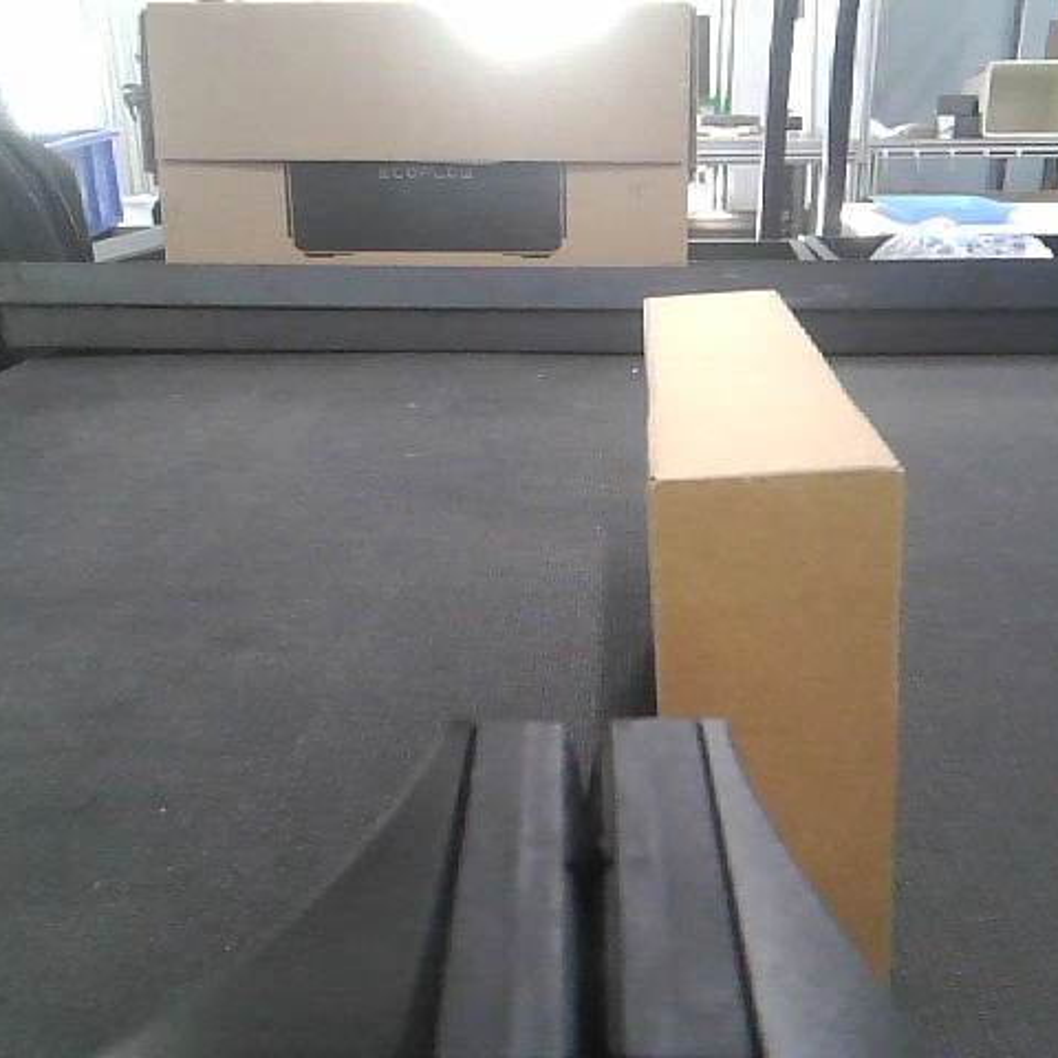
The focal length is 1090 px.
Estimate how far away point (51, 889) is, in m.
0.336
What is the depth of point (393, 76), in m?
0.948
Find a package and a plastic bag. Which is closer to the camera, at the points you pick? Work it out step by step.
Package: at (774, 483), depth ≈ 23.0 cm
Plastic bag: at (935, 241), depth ≈ 168.1 cm
Depths: 23.0 < 168.1
Closer to the camera: package
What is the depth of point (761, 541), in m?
0.235
